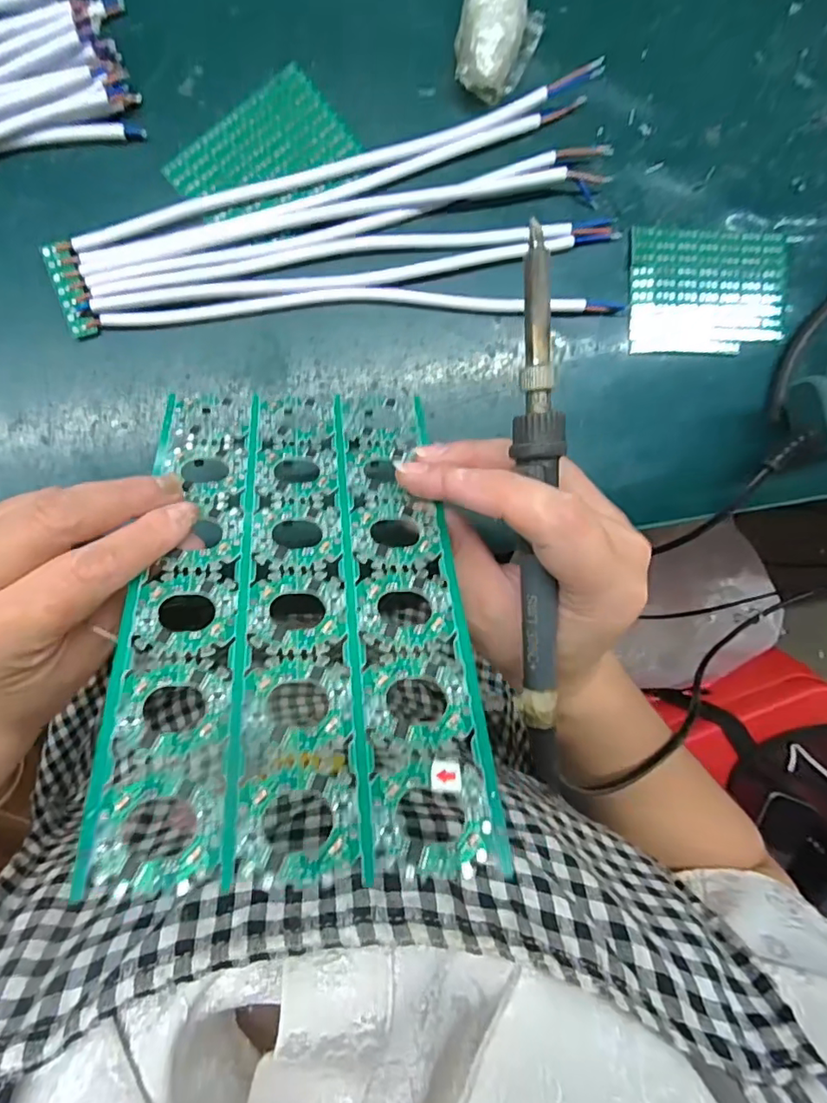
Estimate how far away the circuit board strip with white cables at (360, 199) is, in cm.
28.9
